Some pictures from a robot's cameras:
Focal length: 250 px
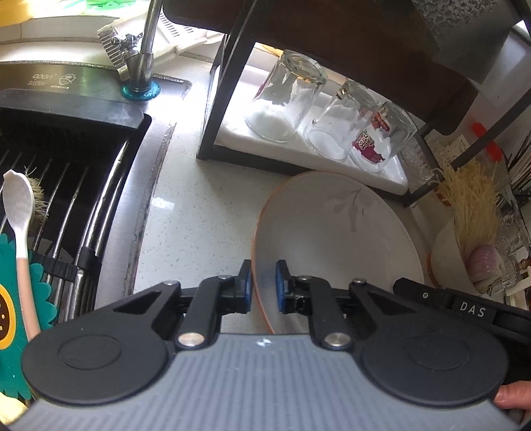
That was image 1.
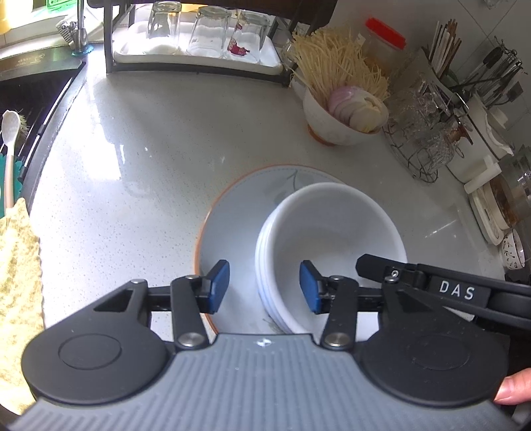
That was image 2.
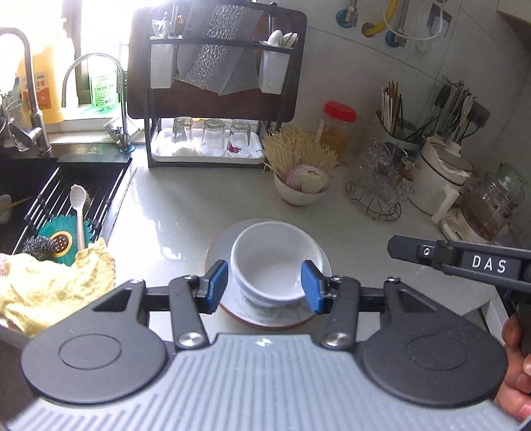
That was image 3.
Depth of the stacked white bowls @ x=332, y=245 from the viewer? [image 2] 7.8 inches
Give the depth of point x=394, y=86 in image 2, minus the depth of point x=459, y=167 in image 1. 9.2 inches
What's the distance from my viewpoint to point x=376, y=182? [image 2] 13.8 inches
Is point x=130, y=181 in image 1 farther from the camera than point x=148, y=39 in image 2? nope
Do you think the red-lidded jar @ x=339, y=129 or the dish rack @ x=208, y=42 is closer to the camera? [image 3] the dish rack
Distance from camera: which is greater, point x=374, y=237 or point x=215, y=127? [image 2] point x=215, y=127
